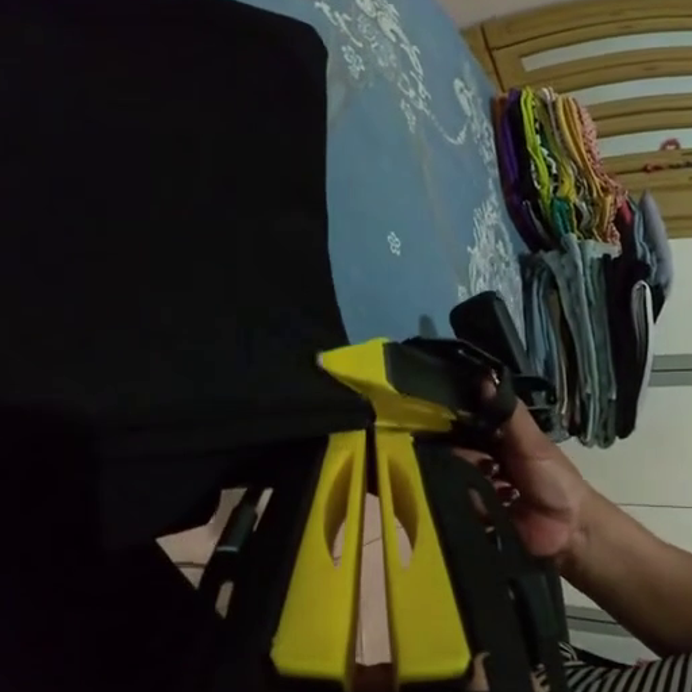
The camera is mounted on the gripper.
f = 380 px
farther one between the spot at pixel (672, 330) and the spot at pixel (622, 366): spot at pixel (672, 330)
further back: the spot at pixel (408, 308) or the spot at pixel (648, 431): spot at pixel (648, 431)
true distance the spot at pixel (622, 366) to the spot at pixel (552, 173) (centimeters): 55.9
